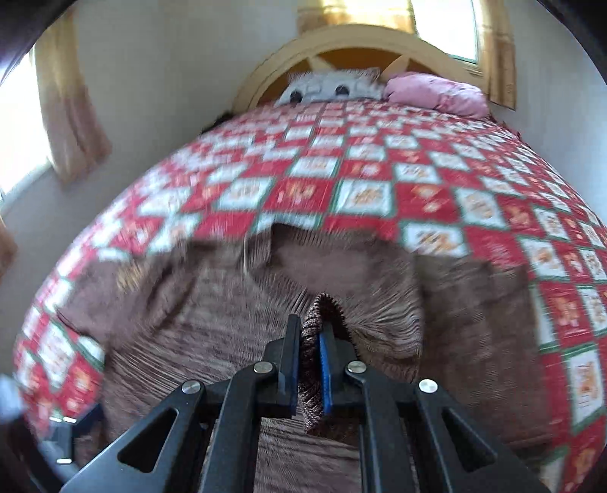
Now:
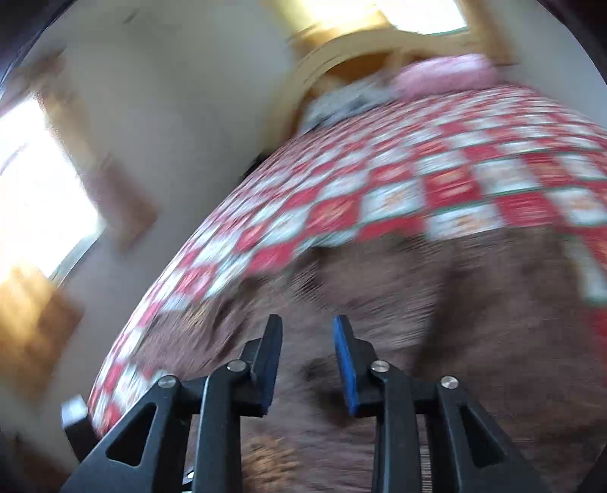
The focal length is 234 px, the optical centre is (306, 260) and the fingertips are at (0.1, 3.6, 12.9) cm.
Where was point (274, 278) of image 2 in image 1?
[226, 247]
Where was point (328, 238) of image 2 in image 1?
[289, 218]
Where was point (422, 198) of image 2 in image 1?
[393, 204]
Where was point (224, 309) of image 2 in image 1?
[168, 271]
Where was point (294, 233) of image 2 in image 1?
[253, 204]
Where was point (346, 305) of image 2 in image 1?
[305, 296]
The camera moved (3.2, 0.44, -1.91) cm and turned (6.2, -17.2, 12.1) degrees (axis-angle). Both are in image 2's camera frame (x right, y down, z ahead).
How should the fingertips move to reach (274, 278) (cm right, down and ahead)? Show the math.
In image 1: (226, 247)
Lens distortion: too large to triangulate
Estimated depth ≈ 30.6 cm
Right of the camera = (x - centre x) * depth / focal length = (274 - 306) * 30.6 / 234 = -4.2 cm
Down from the camera = (y - centre y) * depth / focal length = (278 - 260) * 30.6 / 234 = 2.4 cm
From the fingertips = (right, down, depth) - fingertips = (-4.2, 2.4, 30.6) - (0.1, 3.6, 12.9) = (-4.3, -1.2, 17.7) cm
If I closed now, would that point be between the fingertips? no
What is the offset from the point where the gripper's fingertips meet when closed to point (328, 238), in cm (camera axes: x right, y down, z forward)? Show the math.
In image 1: (289, 218)
Lens distortion: small
Without the rotation = (289, 218) rotated by (-6.2, 17.2, -12.1) degrees = (354, 240)
Shift in x = 354 - 328 = 26 px
Pixels from centre = 354 - 306 = 48 px
Depth = (focal length * move right - pixels from centre * move ahead) / shift = (234 * 3.2 - 48 * (-1.91)) / 26 = (748.8 - (-91.68)) / 26 = 840.48 / 26 = 32.3 cm
Right of the camera = (x - centre x) * depth / focal length = (328 - 306) * 32.3 / 234 = 3.0 cm
Down from the camera = (y - centre y) * depth / focal length = (238 - 260) * 32.3 / 234 = -3.0 cm
From the fingertips = (right, down, depth) - fingertips = (3.0, -3.0, 32.3) - (0.1, 3.6, 12.9) = (2.9, -6.6, 19.4) cm
If I closed now, would that point be between the fingertips? no
